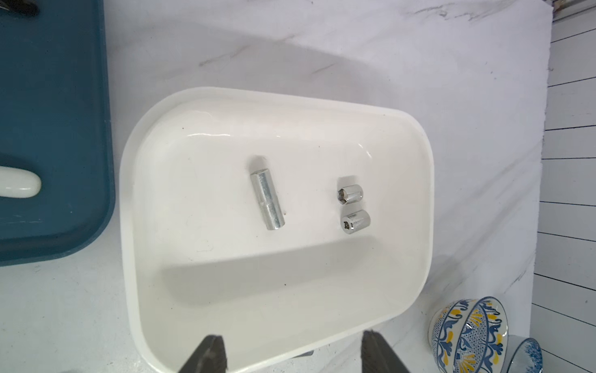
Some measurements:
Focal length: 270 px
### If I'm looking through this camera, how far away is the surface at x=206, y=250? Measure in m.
0.213 m

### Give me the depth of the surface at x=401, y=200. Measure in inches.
10.5 in

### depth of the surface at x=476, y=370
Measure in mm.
360 mm

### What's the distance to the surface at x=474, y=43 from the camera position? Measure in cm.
38.2 cm

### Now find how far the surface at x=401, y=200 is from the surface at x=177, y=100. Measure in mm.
213 mm

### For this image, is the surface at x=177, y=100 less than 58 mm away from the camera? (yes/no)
no

